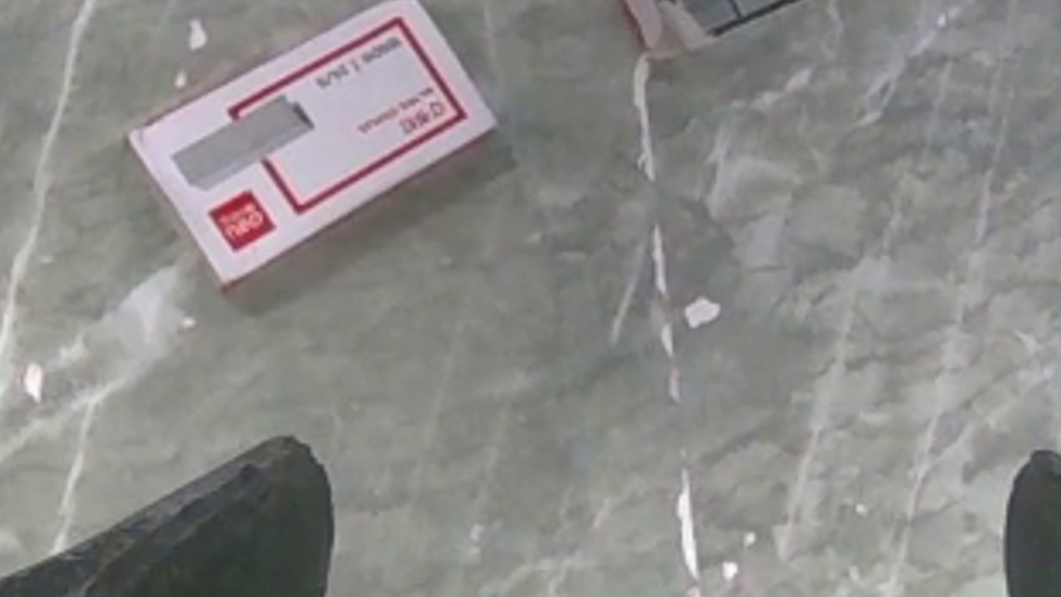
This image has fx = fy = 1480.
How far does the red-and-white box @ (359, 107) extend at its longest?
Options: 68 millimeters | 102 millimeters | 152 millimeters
68 millimeters
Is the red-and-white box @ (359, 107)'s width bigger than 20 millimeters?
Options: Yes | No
Yes
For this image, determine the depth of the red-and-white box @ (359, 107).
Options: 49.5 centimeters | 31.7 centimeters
31.7 centimeters
